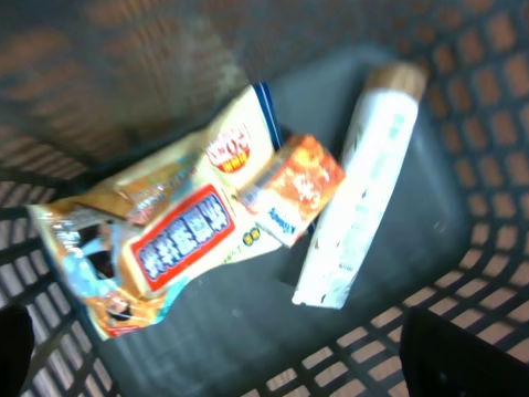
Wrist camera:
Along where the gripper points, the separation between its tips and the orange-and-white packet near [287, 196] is 17.1 centimetres.
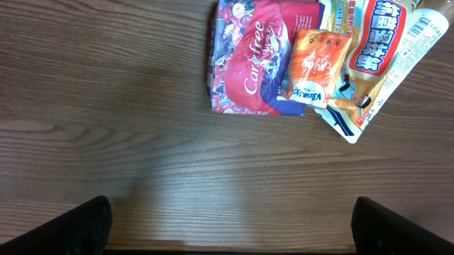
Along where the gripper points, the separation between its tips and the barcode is 24.1 centimetres.
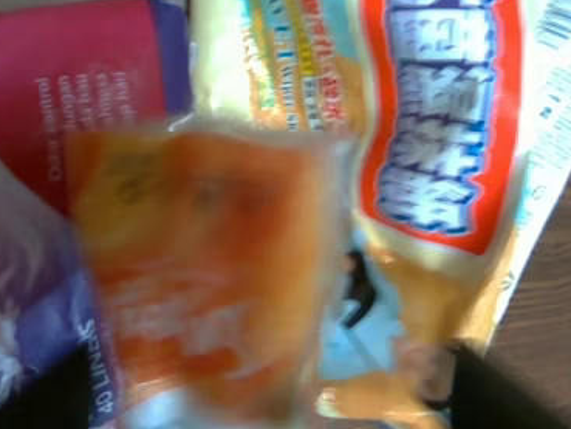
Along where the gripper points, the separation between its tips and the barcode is 10.8 centimetres.
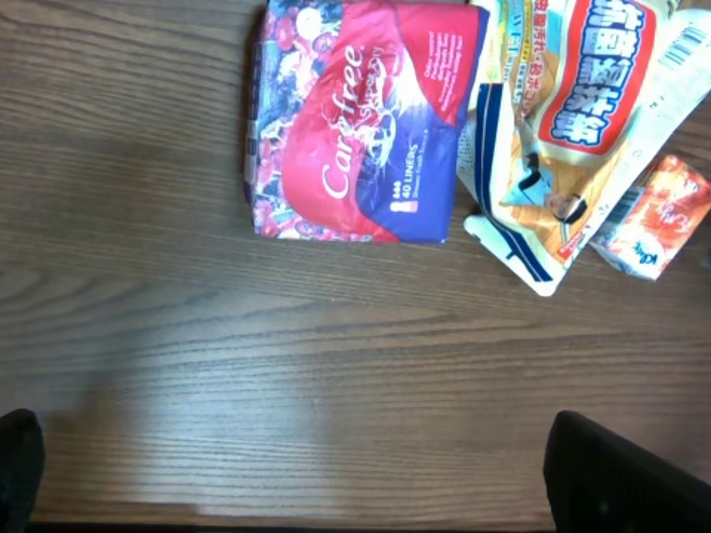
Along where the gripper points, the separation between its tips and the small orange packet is 24.1 centimetres.
